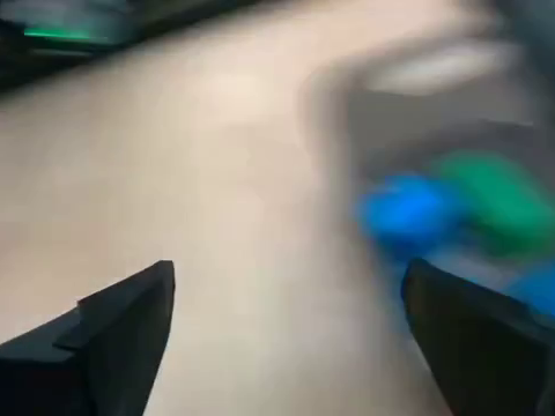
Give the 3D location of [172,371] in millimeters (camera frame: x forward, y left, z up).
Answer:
(214, 61, -95)

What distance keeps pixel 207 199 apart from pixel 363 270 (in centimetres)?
11.4

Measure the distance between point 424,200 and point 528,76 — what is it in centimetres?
15.4

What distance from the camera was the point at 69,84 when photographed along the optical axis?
332 millimetres

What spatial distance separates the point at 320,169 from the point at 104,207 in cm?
15.9

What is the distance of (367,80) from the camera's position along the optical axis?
279 millimetres

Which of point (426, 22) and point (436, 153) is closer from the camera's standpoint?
point (436, 153)

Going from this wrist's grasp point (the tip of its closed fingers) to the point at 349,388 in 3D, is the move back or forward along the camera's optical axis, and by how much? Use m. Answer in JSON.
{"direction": "forward", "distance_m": 0.087}

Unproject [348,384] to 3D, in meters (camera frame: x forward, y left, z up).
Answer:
(0.198, -0.037, -0.092)

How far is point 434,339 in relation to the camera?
0.303 ft

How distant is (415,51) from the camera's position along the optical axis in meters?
0.283

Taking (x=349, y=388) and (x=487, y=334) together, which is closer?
(x=487, y=334)

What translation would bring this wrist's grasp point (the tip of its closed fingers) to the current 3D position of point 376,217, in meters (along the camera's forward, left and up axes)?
(0.067, -0.041, 0.014)

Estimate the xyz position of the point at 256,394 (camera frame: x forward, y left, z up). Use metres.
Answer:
(0.202, 0.012, -0.101)

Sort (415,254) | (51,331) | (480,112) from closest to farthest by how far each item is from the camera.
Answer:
(51,331) < (415,254) < (480,112)

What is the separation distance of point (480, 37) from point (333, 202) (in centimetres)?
16.7

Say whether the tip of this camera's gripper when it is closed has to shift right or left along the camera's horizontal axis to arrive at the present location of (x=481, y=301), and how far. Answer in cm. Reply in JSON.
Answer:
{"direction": "right", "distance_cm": 3.8}

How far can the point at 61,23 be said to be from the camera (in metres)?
0.311

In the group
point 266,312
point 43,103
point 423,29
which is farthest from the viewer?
point 43,103

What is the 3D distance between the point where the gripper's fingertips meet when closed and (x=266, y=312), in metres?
0.118

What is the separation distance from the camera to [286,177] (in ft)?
0.839

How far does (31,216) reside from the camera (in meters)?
0.277

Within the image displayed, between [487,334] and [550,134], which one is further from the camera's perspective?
[550,134]

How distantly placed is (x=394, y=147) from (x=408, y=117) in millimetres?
27

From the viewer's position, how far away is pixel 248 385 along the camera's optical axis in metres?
0.204

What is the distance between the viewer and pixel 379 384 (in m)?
0.196

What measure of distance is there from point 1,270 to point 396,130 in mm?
299
